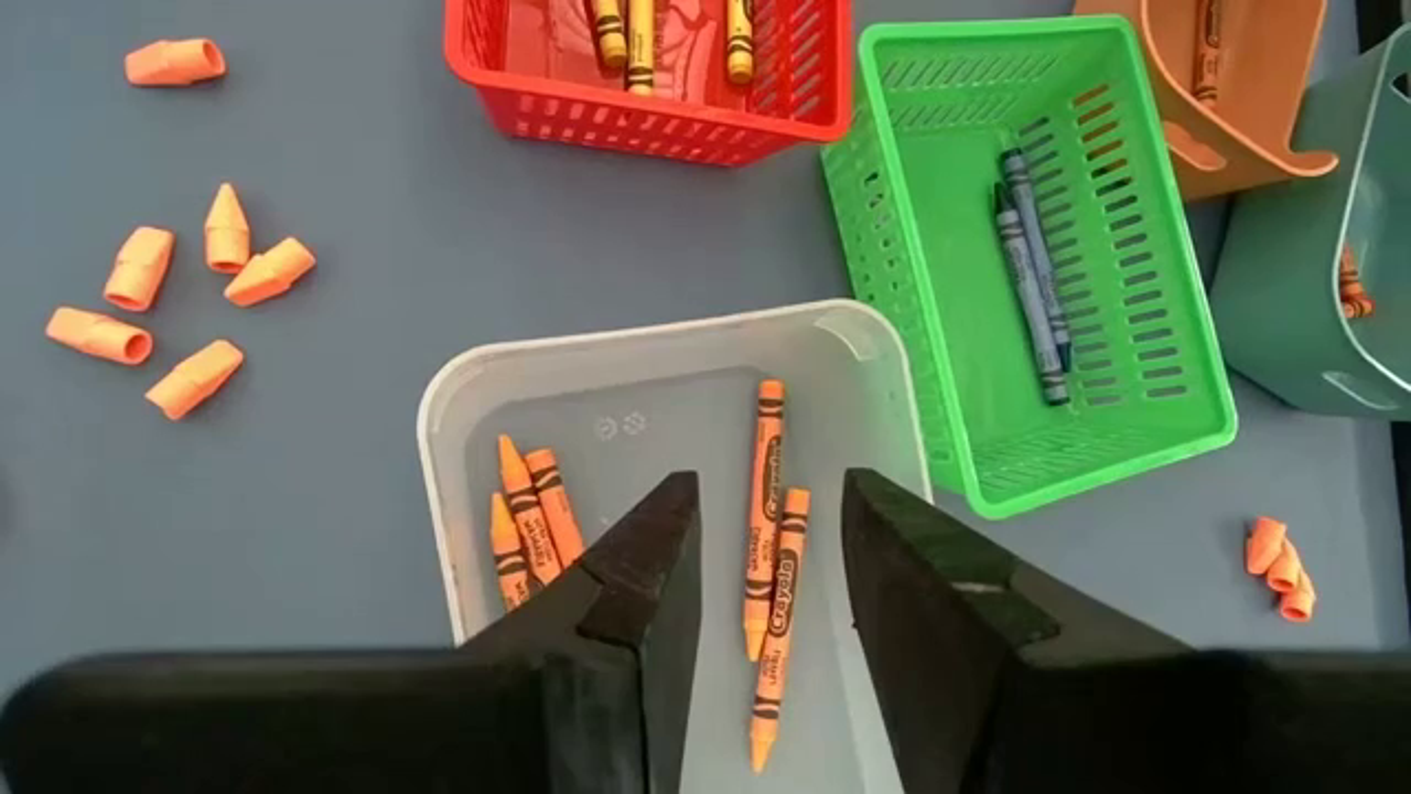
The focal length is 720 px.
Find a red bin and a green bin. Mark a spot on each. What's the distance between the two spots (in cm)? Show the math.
Red bin: at (521, 51), depth: about 23.8 cm
Green bin: at (977, 87), depth: about 25.4 cm
Difference across the image: about 15.9 cm
Depth difference = 25.4 - 23.8 = 1.6 cm
Straight-line distance = sqrt(difference across the image^2 + depth difference^2) = sqrt(15.9^2 + 1.6^2) = 16.0 cm
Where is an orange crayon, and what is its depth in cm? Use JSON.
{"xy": [532, 521], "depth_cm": 21.6}
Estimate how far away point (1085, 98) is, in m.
0.26
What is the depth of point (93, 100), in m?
0.20
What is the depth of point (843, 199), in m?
0.25
